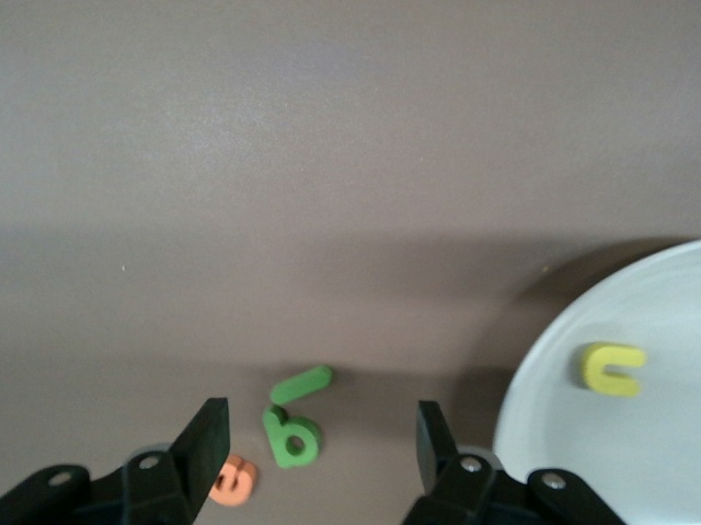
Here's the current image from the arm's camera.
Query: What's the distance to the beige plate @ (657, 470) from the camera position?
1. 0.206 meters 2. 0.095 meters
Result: 1. 0.206 meters
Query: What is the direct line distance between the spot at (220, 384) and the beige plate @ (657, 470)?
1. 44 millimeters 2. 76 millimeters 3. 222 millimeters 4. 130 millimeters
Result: 3. 222 millimeters
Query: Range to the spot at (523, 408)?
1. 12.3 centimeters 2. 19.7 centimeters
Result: 2. 19.7 centimeters
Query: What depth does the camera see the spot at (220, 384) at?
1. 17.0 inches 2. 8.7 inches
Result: 2. 8.7 inches
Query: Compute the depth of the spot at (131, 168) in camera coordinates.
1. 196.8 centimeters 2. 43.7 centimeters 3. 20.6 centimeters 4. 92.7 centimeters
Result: 3. 20.6 centimeters
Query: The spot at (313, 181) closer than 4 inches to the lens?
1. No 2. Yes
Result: 1. No
